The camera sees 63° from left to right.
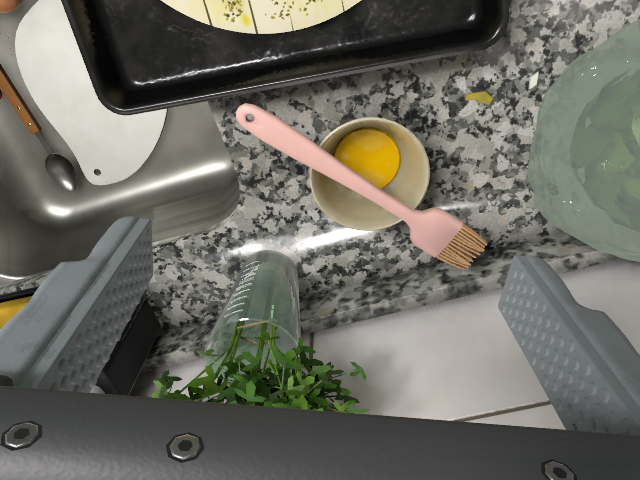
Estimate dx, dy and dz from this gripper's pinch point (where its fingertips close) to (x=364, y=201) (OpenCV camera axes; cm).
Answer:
(3.9, -4.5, 34.4)

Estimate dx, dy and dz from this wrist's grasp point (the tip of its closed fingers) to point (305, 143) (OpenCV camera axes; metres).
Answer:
(-0.016, -0.088, 0.272)

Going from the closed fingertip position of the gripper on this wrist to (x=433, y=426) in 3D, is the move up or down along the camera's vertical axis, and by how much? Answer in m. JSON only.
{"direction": "down", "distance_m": 0.020}

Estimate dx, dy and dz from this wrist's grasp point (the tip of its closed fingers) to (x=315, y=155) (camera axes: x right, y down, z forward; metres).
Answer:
(-0.008, -0.079, 0.276)

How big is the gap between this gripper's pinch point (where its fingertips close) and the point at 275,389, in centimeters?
24.5

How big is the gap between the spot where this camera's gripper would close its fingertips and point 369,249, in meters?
0.397

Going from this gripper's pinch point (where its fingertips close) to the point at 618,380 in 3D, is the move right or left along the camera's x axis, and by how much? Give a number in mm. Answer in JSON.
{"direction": "right", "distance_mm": 60}

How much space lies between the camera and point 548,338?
5.35 inches

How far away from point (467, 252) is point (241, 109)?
0.238m

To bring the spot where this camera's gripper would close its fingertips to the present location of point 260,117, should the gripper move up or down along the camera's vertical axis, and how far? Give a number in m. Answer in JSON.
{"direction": "up", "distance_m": 0.108}

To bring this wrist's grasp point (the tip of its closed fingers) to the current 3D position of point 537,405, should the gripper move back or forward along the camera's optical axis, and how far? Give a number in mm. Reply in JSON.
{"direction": "forward", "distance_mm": 225}

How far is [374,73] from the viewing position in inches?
18.70

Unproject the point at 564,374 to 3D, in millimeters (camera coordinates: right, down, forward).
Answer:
(60, 33, 128)

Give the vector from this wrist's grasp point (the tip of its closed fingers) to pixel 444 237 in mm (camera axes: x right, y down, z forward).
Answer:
(108, -10, 308)

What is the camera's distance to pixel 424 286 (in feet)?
1.745

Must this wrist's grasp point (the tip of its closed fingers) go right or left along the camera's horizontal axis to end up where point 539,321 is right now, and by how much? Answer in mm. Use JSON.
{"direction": "right", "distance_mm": 56}

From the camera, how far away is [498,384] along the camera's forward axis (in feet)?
1.366

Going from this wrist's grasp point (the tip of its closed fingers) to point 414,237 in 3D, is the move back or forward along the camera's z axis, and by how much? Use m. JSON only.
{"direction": "forward", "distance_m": 0.310}
